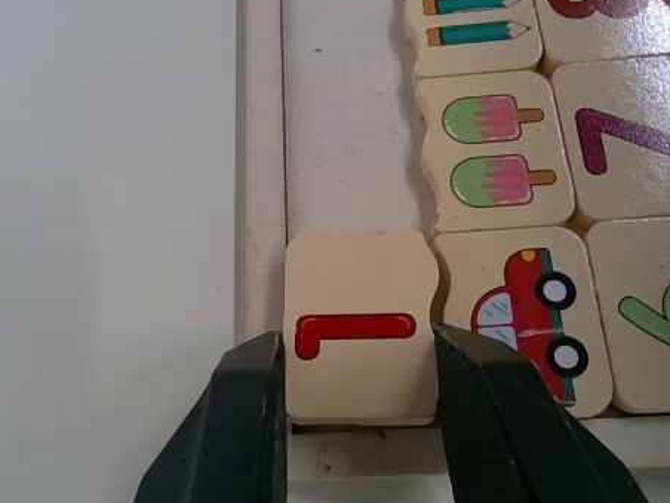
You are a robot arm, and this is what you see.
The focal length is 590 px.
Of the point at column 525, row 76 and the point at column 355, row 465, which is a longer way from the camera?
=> The point at column 525, row 76.
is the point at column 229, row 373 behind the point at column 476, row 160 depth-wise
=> No
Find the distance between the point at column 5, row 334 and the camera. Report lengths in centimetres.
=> I'd say 12.0 centimeters.
